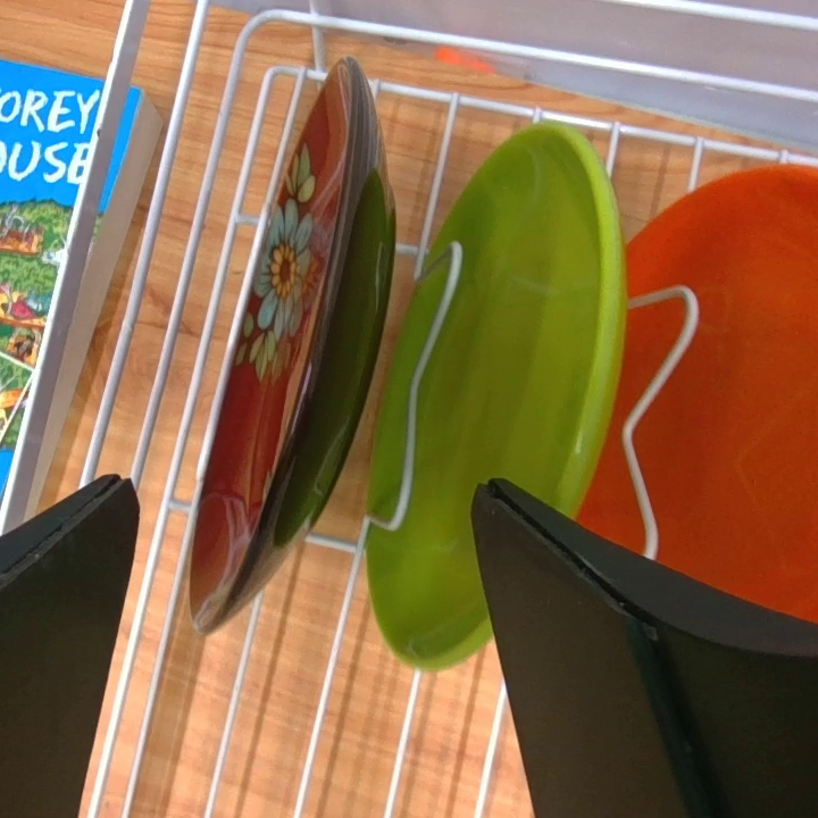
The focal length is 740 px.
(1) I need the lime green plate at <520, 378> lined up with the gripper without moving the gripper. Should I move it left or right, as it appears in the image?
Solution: Left.
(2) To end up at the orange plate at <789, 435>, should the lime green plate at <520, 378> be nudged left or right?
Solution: Right.
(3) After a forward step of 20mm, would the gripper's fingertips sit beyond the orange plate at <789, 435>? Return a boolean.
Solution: False
